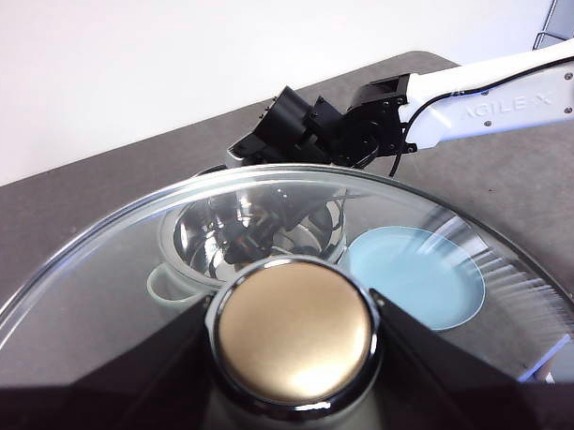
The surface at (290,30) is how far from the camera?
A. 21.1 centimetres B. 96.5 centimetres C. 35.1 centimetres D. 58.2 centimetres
B. 96.5 centimetres
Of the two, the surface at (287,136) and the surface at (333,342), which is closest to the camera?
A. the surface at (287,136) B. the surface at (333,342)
B. the surface at (333,342)
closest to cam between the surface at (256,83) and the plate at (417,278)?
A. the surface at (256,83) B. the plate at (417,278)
B. the plate at (417,278)
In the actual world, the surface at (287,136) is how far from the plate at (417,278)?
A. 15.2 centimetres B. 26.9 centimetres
B. 26.9 centimetres
